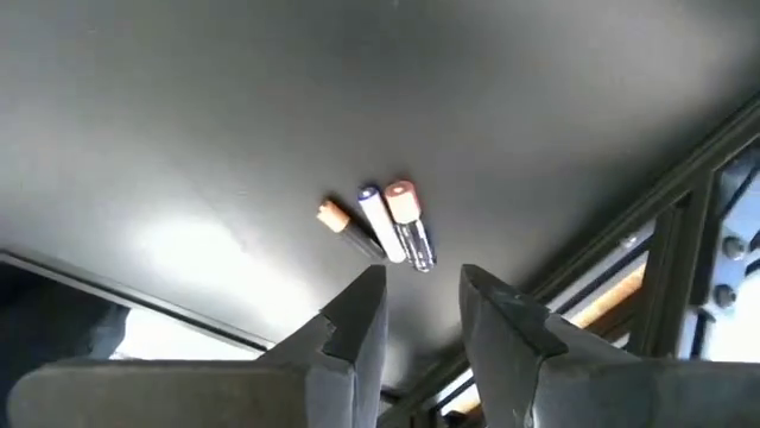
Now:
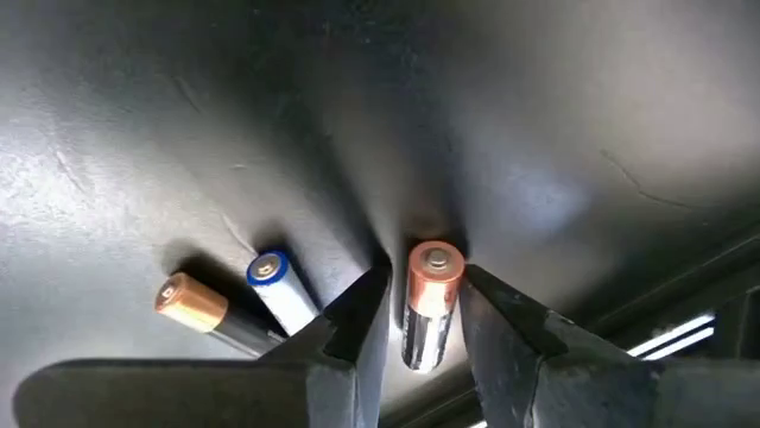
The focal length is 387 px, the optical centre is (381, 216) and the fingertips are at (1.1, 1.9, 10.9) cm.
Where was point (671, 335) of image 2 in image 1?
[633, 245]
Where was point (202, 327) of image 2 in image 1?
[336, 229]
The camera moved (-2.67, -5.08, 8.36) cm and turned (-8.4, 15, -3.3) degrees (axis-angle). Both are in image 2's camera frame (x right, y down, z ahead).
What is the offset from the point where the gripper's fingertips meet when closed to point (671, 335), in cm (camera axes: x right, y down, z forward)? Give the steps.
Same point in image 1: (633, 245)
Lens distortion: small
With the camera's turn undone = (633, 245) rotated by (8.4, -15, 3.3) degrees = (507, 198)
Shift in x = 507 - 671 = -164 px
Pixels from centre = 507 - 381 = 126 px
Depth = (focal length * move right - pixels from centre * move ahead) / shift = (387 * (-2.67) - 126 * 8.36) / (-164) = (-1033.29 - 1053.36) / (-164) = -2086.65 / (-164) = 12.7 cm
Right of the camera: about 9.7 cm
Down from the camera: about 4.0 cm
Offset = (right, down, depth) - fingertips = (9.7, 4.0, 12.7) - (1.1, 1.9, 10.9) = (8.6, 2.1, 1.8) cm
Would closing now pinch that exact spot? no
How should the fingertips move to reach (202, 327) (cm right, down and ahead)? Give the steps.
Same point in image 1: (336, 229)
Lens distortion: small
With the camera's turn undone = (336, 229) rotated by (8.4, -15, 3.3) degrees = (228, 165)
Shift in y = 165 - 327 = -162 px
Pixels from centre = 165 - 216 = -51 px
Depth = (focal length * move down - pixels from centre * move ahead) / shift = (387 * (-5.08) - (-51) * 8.36) / (-162) = (-1965.96 - (-426.36)) / (-162) = -1539.6 / (-162) = 9.5 cm
Right of the camera = (x - centre x) * depth / focal length = (202 - 381) * 9.5 / 387 = -4.4 cm
Down from the camera = (y - centre y) * depth / focal length = (327 - 216) * 9.5 / 387 = 2.7 cm
Offset = (right, down, depth) - fingertips = (-4.4, 2.7, 9.5) - (1.1, 1.9, 10.9) = (-5.5, 0.8, -1.4) cm
Would closing now pinch that exact spot? no
